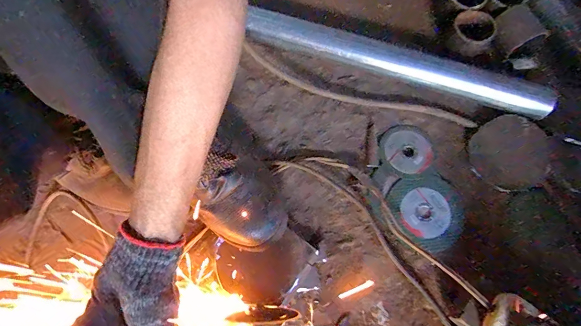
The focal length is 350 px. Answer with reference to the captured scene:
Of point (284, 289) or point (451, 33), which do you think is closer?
point (284, 289)

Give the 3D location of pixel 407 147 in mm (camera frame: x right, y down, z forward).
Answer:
(171, -23, 505)

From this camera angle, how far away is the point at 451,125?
51.7 cm

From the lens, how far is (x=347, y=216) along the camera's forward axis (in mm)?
478

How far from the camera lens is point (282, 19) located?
0.518 metres

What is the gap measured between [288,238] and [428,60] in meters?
0.317

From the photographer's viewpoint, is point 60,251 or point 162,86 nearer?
point 162,86

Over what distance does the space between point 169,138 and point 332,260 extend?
291mm

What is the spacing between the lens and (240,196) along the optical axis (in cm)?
41.6

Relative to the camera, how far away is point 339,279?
1.492 ft

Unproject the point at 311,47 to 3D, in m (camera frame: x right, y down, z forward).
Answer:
(0.031, -0.172, 0.516)

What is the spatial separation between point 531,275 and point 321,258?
27.0cm

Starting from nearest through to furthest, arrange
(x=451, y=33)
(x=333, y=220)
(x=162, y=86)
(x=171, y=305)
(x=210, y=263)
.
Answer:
(x=162, y=86), (x=171, y=305), (x=210, y=263), (x=333, y=220), (x=451, y=33)

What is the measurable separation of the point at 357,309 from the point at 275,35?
402 mm

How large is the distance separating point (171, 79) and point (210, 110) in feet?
0.114

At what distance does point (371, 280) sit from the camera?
45.1 cm

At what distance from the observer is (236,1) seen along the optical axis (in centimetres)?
24.4

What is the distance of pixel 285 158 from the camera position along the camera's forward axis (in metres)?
0.501

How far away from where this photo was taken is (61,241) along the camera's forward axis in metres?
0.480

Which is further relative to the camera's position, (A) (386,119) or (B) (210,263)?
(A) (386,119)

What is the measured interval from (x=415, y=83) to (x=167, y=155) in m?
0.396

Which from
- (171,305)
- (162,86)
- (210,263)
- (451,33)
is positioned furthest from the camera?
(451,33)

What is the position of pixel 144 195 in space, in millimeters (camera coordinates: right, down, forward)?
(-117, 26, 278)
